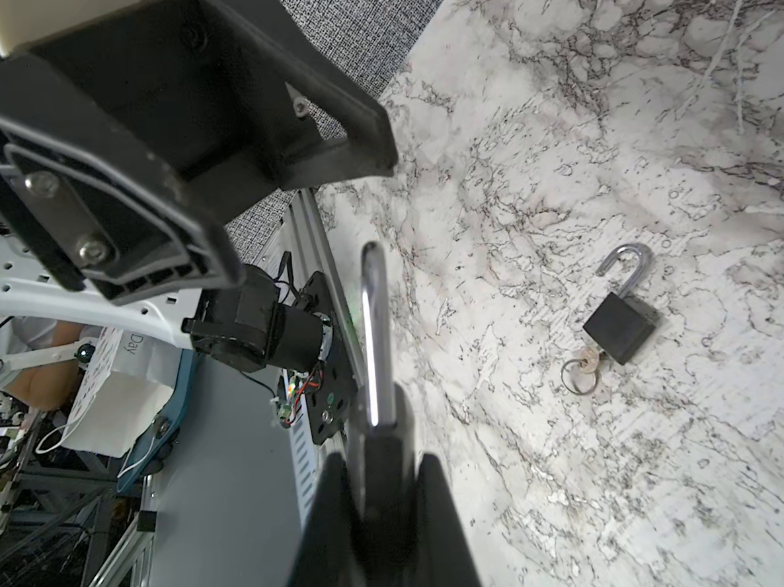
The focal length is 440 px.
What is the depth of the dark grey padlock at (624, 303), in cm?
25.9
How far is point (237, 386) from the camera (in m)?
0.653
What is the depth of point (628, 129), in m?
0.315
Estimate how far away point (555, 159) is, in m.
0.356
